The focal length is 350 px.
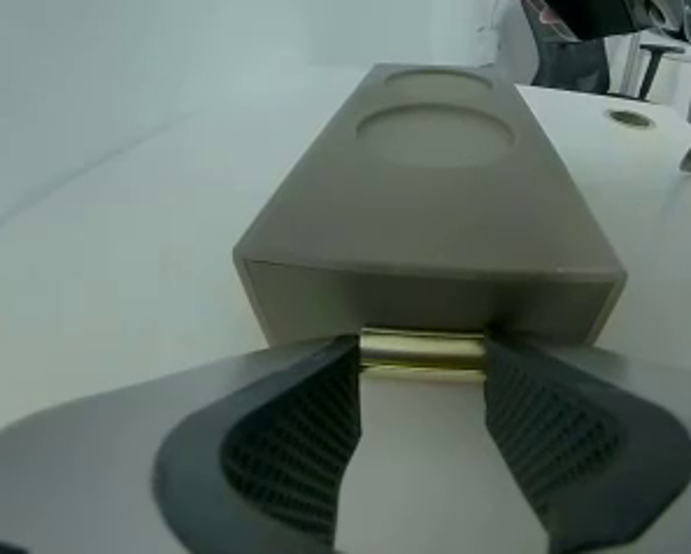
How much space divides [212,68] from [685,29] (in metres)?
0.487

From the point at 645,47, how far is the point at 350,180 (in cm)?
191.6

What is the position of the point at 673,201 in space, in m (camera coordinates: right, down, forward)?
(0.260, -0.043, 0.203)

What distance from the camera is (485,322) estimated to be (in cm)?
12.1

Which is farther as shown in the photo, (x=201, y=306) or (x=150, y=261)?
(x=150, y=261)

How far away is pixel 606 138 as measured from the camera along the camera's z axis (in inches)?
11.21

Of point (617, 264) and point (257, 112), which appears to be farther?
point (257, 112)

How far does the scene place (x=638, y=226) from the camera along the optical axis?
0.193 meters

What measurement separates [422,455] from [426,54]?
4.508ft

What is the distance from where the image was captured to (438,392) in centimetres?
14.3

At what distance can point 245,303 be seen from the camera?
7.71 inches

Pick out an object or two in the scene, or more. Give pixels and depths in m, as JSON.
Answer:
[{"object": "small gold-coloured packet", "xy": [424, 357], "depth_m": 0.122}]

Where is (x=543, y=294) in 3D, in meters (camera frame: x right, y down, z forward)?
(0.065, 0.009, 0.108)

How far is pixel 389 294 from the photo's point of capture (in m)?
0.124

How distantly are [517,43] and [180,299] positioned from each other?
209.8 cm

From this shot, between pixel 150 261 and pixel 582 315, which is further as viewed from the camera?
pixel 150 261

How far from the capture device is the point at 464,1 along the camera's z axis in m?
1.213

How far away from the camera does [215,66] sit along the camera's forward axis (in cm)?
39.7
